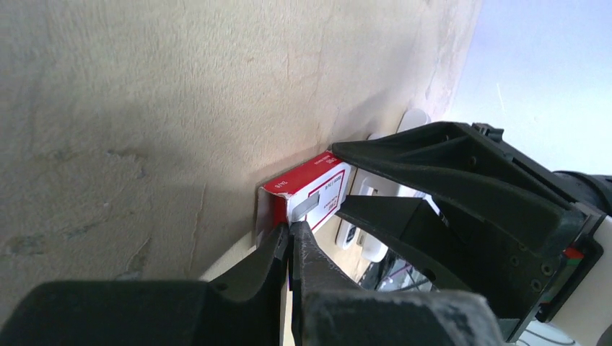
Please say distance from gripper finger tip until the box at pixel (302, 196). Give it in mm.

16 millimeters

